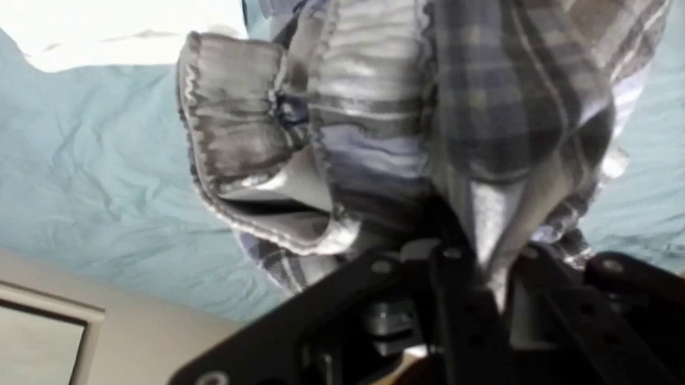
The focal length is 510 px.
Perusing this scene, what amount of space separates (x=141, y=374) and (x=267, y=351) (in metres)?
2.02

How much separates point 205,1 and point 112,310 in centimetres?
159.4

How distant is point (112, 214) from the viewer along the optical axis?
1.14 metres

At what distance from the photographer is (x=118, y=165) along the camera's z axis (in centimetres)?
97.6

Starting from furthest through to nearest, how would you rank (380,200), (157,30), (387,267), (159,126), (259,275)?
(259,275)
(159,126)
(157,30)
(380,200)
(387,267)

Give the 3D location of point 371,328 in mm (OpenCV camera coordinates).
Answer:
(7, 32, 119)

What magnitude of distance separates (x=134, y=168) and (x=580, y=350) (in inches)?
39.34

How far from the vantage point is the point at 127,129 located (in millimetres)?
881

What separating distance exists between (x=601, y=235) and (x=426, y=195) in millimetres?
1349

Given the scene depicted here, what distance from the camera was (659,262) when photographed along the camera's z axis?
1.47 metres

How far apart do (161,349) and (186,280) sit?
2.026 ft

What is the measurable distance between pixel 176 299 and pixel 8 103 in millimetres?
935

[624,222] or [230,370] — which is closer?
[230,370]

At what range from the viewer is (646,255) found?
4.705 ft

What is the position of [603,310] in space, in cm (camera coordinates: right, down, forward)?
(5.0, 2.3, 9.5)

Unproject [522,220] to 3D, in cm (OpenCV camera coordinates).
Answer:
(4.4, 0.7, 12.2)

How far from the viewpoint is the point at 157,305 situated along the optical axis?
2.00 meters

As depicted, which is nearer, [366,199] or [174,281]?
[366,199]

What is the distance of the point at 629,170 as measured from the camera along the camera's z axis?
3.381 ft

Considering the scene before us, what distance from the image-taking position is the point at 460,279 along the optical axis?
114 mm

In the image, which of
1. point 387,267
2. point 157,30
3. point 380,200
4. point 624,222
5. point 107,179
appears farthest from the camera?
point 624,222

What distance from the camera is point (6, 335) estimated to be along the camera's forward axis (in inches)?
65.77

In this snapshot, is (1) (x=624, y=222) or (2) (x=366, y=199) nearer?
(2) (x=366, y=199)
